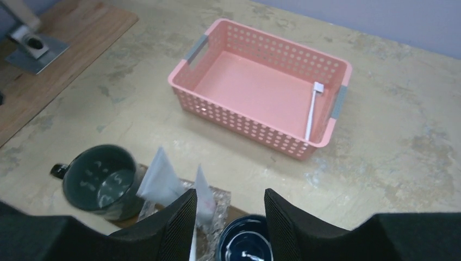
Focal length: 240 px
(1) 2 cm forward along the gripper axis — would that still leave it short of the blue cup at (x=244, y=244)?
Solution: yes
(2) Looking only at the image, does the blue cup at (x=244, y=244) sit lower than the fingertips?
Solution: Yes.
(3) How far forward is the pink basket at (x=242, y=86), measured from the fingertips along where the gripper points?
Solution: Approximately 37.3 cm.
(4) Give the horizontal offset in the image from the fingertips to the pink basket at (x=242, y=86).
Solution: 2.5 cm right.
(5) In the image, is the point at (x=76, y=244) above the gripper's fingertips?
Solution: No.
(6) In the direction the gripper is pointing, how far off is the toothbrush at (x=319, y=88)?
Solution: 35.7 cm or so.
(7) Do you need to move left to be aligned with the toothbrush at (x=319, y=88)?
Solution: no
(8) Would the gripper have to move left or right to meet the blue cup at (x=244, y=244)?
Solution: For the blue cup at (x=244, y=244), it's right.
